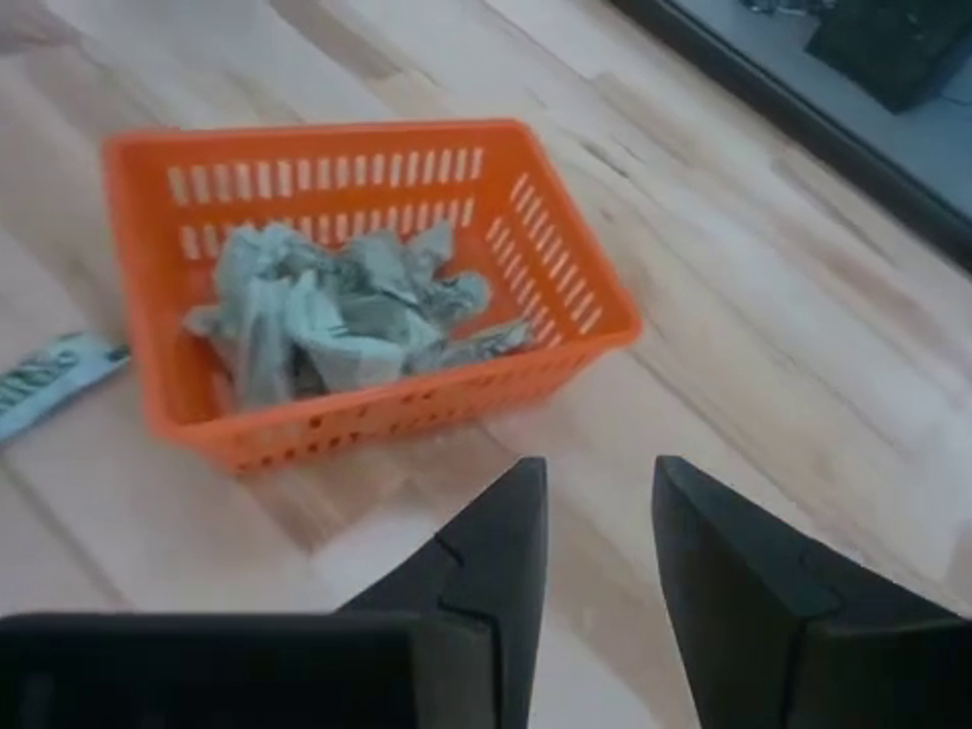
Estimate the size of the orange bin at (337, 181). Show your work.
Actual span: about 15.2 cm
Edges: (129, 312), (592, 236)
Span in the image = sqrt((592 - 129)^2 + (312 - 236)^2) = 469 px
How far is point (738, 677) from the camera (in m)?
0.073
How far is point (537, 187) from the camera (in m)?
0.265
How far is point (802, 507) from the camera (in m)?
0.280
